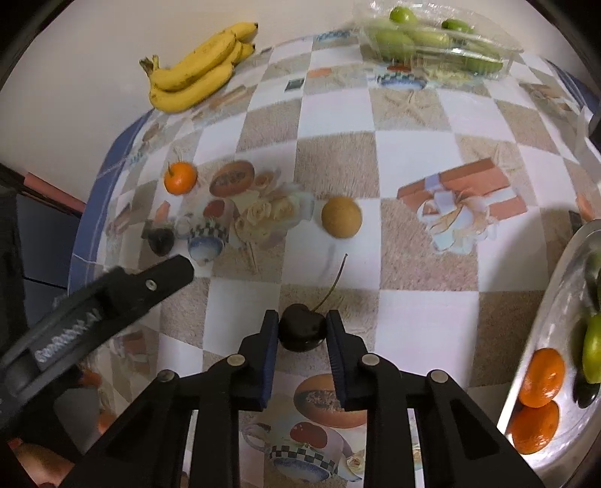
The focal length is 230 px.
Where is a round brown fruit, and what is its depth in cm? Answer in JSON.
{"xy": [341, 217], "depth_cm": 13.2}
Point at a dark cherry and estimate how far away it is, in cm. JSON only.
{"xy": [301, 330], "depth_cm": 11.7}
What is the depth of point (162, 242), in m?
0.196
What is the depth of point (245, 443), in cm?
13.7
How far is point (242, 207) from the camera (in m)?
0.188
